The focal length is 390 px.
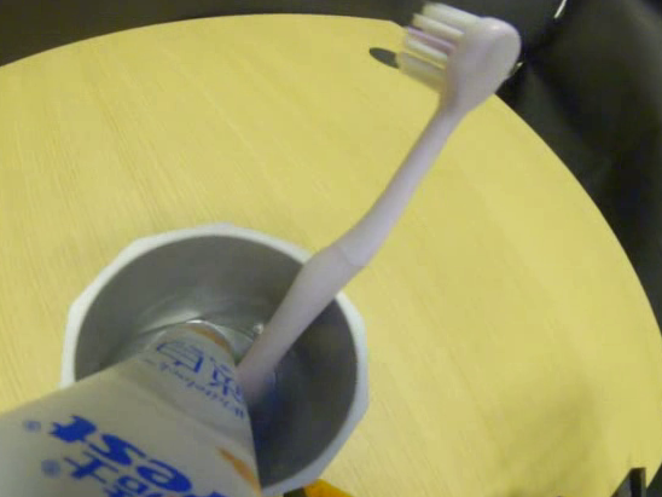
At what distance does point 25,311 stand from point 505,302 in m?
0.360

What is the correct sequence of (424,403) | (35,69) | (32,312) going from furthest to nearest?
(35,69) > (424,403) > (32,312)

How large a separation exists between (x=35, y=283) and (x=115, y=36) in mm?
382

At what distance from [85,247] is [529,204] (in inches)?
16.03

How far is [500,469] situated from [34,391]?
0.333 metres

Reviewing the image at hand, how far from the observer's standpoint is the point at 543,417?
0.260 m

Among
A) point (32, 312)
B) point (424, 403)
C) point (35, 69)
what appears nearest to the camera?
point (32, 312)

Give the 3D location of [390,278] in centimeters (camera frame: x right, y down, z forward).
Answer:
(4.3, 2.3, 27.7)

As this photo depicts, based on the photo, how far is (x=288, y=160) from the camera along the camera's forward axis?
12.17 inches

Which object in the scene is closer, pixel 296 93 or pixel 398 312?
pixel 398 312

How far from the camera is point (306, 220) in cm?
28.2

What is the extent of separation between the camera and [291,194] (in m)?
0.291

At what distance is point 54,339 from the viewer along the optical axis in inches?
7.13

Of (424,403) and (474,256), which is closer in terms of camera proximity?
(424,403)

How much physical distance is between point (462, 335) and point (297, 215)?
0.157m

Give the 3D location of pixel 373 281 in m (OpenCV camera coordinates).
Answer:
(0.031, 0.025, 0.272)

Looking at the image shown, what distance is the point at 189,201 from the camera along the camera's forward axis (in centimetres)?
26.2

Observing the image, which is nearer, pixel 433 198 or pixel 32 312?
pixel 32 312

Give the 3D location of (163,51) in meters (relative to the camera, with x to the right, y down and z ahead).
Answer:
(-0.164, -0.266, 0.359)

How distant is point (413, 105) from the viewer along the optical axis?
0.407 metres

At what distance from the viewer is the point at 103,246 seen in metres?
0.224

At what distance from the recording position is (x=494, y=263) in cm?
32.2

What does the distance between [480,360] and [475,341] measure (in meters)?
0.017
